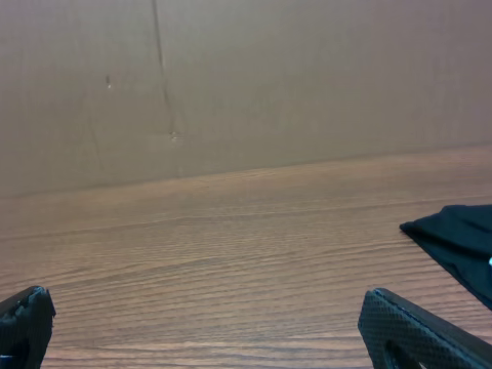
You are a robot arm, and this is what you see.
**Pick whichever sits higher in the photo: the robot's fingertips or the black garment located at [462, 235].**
the black garment located at [462, 235]

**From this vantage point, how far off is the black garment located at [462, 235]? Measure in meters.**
roughly 0.363 m

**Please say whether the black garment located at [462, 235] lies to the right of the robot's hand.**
yes

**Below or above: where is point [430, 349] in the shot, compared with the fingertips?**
below

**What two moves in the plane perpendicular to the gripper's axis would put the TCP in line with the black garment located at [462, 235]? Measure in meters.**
right 0.282 m, then down 0.132 m

